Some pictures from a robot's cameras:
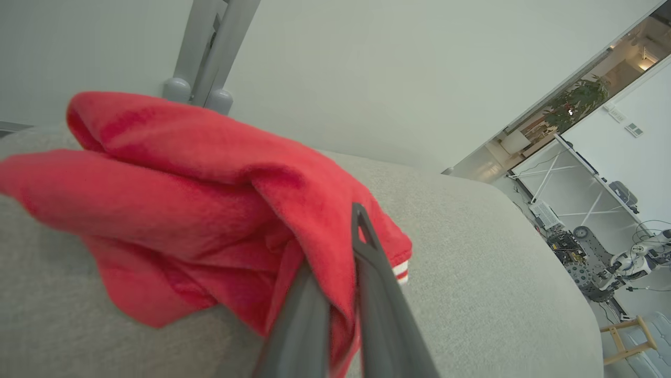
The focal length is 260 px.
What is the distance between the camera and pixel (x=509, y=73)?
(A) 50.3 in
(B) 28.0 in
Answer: (B)
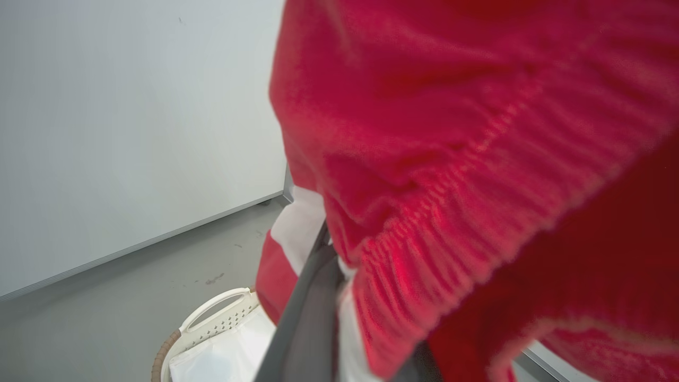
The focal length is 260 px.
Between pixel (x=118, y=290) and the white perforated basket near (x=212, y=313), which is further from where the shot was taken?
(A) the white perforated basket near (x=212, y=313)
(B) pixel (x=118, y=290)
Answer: (B)
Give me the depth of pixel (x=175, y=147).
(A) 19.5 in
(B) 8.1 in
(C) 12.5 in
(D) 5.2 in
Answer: (A)
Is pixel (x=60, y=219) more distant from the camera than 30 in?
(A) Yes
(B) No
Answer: (B)
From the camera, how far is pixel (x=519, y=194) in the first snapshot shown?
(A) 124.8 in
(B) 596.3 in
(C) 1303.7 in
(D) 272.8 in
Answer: (A)
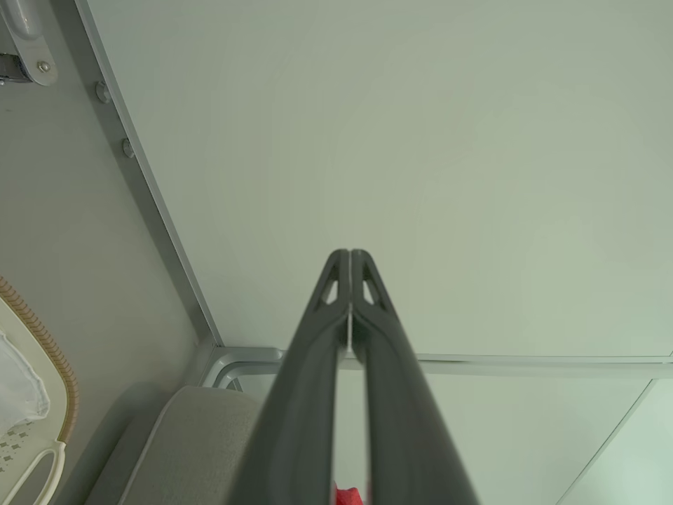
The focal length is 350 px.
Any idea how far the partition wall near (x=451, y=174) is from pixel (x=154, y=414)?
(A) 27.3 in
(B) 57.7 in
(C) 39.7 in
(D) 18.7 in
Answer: (A)
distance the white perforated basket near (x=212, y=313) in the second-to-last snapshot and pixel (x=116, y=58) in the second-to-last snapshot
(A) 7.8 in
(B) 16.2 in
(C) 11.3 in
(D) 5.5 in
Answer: (B)
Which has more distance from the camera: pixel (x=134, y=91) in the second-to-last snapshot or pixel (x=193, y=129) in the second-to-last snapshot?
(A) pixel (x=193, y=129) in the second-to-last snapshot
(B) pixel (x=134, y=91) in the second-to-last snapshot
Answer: (A)
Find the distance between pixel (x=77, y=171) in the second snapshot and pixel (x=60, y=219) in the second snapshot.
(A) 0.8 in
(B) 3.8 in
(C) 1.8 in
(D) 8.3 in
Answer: (B)
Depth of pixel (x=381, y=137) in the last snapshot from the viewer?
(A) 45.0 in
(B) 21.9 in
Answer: (B)
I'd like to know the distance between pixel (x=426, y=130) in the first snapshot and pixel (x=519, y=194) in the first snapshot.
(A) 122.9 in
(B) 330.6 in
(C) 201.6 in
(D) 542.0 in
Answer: (A)
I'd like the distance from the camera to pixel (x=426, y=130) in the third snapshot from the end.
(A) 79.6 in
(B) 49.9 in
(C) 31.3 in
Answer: (C)
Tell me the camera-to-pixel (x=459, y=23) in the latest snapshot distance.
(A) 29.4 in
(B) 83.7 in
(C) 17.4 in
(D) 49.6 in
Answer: (C)
